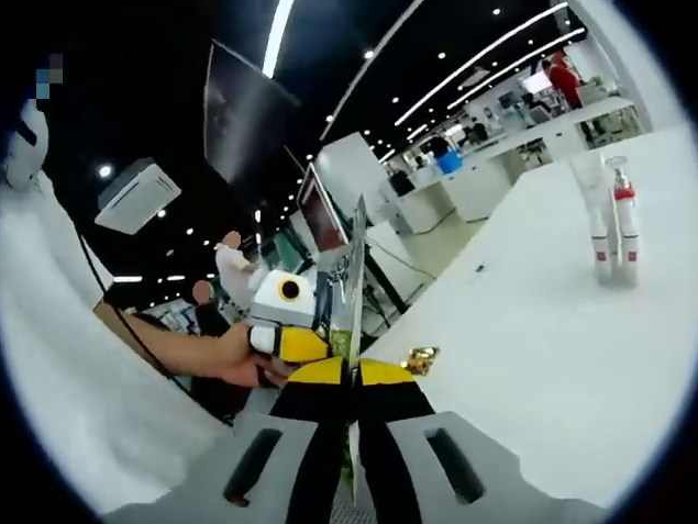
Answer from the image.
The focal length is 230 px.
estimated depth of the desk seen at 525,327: 258 mm
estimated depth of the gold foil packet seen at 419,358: 366 mm
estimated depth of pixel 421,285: 2244 mm
